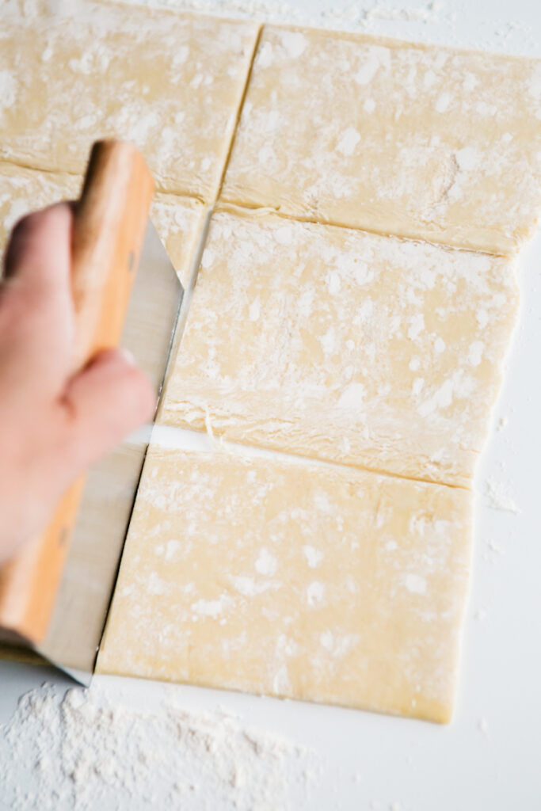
Q: What's the camera depth reading for the dough square at pixel (x=295, y=581)? Reply in plain English.
A: Along the camera's viewing axis, the dough square at pixel (x=295, y=581) is 37.2 centimeters out.
Q: Identify the larger of the dough square at pixel (x=295, y=581) and the metal blade at pixel (x=112, y=478). Reply in plain English.
A: Looking at the dough square at pixel (x=295, y=581) and the metal blade at pixel (x=112, y=478), the one that is larger in reality is the metal blade.
Q: Need depth of the metal blade at pixel (x=112, y=478) from the camera. Reply in plain English.
A: Measured from the camera, the metal blade at pixel (x=112, y=478) is 35.0 centimeters away.
